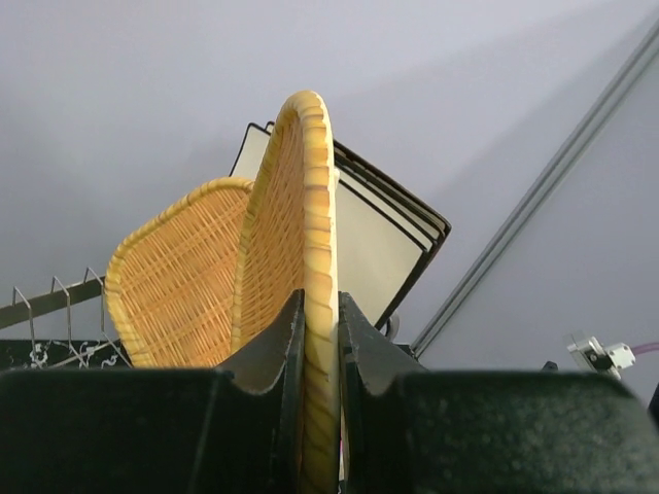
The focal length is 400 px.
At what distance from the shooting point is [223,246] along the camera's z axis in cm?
36.0

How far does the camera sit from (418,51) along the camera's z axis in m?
0.58

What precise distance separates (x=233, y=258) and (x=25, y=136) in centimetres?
35.1

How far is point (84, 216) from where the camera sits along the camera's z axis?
0.58m

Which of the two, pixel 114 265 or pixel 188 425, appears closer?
pixel 188 425

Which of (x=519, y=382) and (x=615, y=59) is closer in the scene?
(x=519, y=382)

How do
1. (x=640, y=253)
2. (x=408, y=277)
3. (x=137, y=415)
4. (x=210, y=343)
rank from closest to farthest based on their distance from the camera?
1. (x=137, y=415)
2. (x=408, y=277)
3. (x=210, y=343)
4. (x=640, y=253)

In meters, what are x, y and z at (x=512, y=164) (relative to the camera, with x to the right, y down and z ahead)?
(0.355, -0.170, 0.783)

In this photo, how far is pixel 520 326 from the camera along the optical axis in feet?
2.78

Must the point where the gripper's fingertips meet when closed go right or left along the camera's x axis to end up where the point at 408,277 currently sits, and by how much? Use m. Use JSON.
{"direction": "right", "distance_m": 0.066}

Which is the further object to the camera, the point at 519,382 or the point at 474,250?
the point at 474,250

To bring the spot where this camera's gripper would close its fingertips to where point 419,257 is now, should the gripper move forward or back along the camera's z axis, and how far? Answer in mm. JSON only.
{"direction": "forward", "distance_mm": 177}

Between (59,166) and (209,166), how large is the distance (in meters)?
0.19

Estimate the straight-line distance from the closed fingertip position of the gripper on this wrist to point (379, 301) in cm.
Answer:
20.6

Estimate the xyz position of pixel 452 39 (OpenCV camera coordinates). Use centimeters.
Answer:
(18.0, -31.2, 58.8)

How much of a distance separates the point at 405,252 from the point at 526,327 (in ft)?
2.07

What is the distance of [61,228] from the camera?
22.89 inches

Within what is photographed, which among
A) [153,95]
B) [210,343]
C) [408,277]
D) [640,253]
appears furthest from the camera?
[640,253]

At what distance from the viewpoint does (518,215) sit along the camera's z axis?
0.86 metres

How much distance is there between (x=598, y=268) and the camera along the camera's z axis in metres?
0.73

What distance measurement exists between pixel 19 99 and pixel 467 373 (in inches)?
23.63

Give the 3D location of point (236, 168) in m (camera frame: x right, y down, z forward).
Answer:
(-0.097, -0.084, 0.410)

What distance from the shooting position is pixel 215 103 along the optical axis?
540 mm

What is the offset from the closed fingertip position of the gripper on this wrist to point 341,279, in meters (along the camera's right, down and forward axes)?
(0.011, 0.007, 0.221)

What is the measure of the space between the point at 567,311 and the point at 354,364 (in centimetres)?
82.5

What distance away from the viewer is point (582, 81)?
27.72 inches

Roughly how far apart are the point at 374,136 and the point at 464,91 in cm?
16.5
